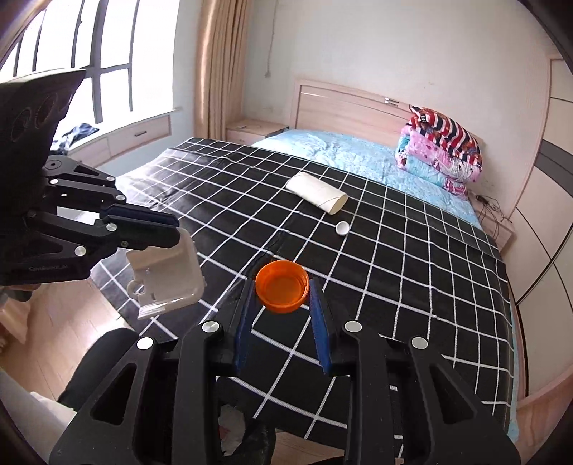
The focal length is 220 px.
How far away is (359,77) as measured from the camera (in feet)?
4.09

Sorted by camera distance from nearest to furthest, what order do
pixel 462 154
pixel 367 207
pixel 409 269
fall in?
pixel 409 269 < pixel 367 207 < pixel 462 154

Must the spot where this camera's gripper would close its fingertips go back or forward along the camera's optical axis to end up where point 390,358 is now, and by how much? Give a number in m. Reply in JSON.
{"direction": "back", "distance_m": 0.069}

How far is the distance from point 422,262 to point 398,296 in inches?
3.08

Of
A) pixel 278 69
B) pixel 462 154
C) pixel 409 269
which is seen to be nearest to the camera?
pixel 409 269

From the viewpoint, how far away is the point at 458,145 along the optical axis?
0.93 metres

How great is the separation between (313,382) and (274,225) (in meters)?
0.19

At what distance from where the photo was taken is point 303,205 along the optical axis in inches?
12.74

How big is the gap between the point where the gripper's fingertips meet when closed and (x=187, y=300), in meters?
0.07

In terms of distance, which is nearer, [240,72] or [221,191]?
[221,191]

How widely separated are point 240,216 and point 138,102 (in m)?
1.86

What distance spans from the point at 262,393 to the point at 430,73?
6.191 ft

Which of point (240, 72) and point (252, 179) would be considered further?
point (240, 72)

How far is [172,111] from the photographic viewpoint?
1.19 metres

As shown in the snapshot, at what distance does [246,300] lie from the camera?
94 millimetres

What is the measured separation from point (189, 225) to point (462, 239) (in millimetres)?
439

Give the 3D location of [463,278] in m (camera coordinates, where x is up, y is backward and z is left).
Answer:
(-0.061, -0.233, -0.252)

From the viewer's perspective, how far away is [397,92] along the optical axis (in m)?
1.19

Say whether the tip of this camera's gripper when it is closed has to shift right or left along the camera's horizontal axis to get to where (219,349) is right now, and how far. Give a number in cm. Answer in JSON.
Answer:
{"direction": "left", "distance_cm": 2.4}

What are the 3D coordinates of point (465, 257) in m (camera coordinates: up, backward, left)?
(-0.034, -0.265, -0.286)

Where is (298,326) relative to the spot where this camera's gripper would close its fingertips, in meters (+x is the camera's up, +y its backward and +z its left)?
(-0.044, -0.056, -0.010)

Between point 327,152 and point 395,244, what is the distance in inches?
40.96

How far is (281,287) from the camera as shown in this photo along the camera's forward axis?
11.3cm

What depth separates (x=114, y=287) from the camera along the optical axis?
18.7 centimetres

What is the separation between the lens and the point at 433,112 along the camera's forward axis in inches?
37.49

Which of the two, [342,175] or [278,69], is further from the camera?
[278,69]

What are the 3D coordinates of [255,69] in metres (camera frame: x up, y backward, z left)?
(1.449, -1.506, 0.260)
